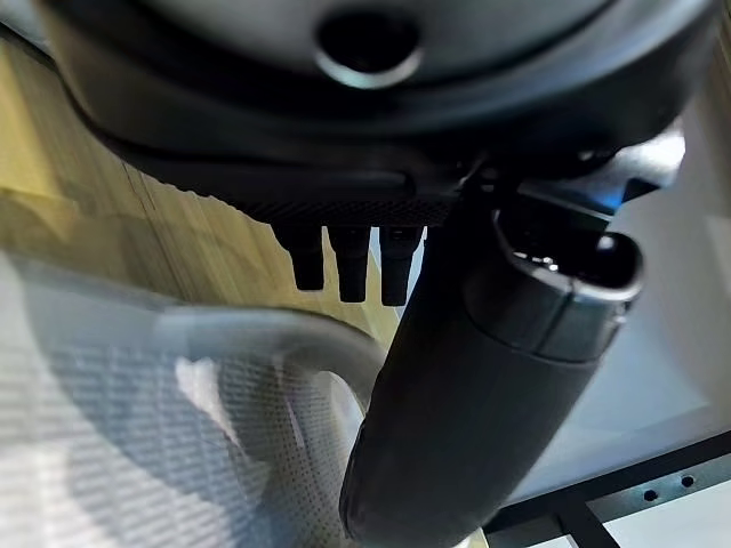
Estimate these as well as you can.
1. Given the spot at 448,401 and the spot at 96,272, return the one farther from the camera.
The spot at 96,272
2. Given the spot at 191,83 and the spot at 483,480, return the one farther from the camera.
The spot at 483,480
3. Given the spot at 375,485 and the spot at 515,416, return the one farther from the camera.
The spot at 375,485
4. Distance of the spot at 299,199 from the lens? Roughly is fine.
0.07 m
